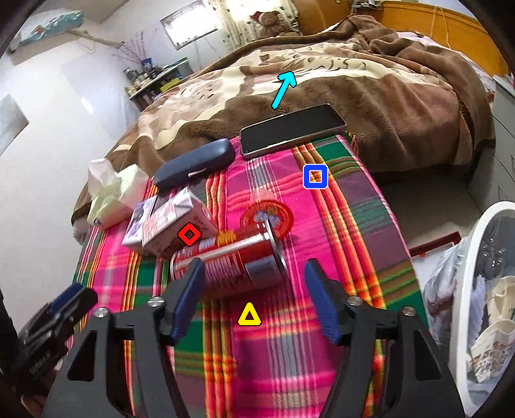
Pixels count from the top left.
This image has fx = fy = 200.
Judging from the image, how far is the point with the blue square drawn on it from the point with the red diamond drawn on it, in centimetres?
15.0
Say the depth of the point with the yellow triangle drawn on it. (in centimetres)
15.3
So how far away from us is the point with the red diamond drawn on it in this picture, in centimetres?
19.9
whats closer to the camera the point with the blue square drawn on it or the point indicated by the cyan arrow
point with the blue square drawn on it
